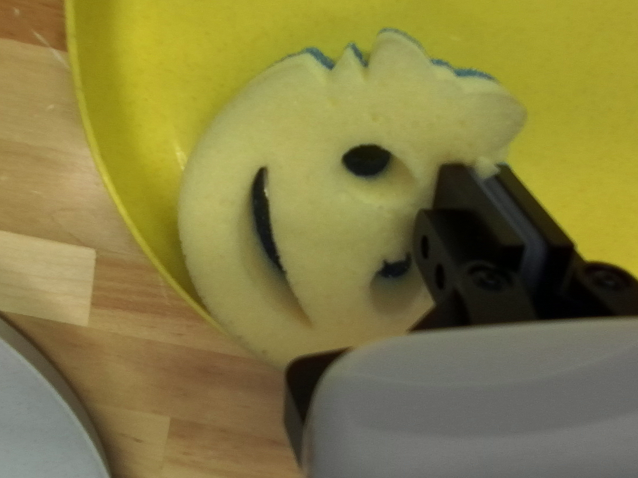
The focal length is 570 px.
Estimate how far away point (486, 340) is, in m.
0.077
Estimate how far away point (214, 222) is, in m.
0.166
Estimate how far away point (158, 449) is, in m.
0.247
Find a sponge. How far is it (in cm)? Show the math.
Location: (298, 124)
Opposite edges: (249, 346), (412, 38)
Apparent size = sqrt((412 - 249)^2 + (346 - 38)^2) = 348 px
True size: about 10.2 cm
Depth = focal length * true size / apparent size = 570 * 10.2 / 348 = 16.7 cm
